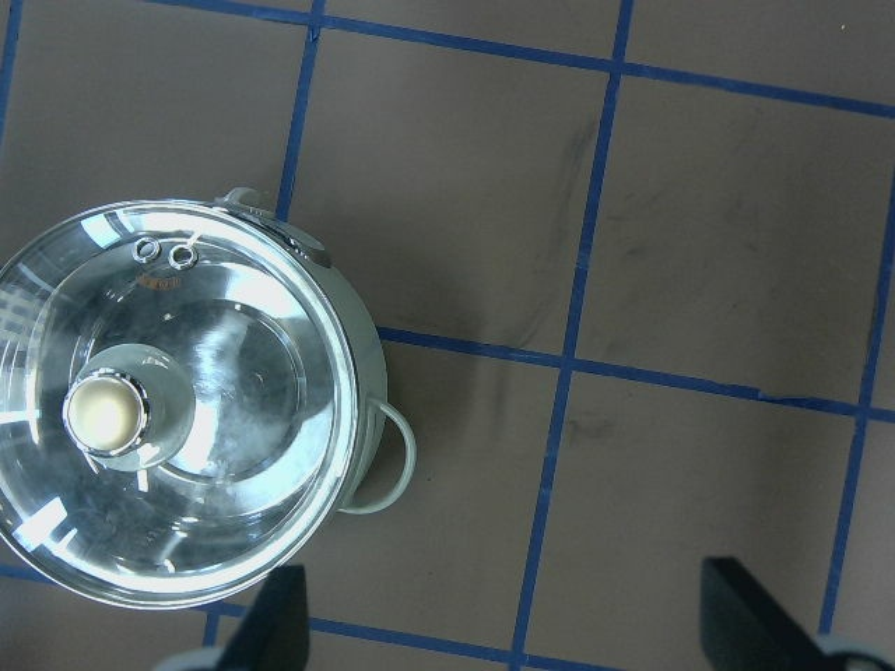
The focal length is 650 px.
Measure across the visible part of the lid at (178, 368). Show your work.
Real size ≈ 24.3 cm
Opposite edges: (178, 605), (179, 201)
Size in pixels = √((179 - 178)² + (605 - 201)²) = 404 px
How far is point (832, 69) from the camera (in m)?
0.510
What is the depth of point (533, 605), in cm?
51.5
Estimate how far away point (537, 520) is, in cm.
51.4
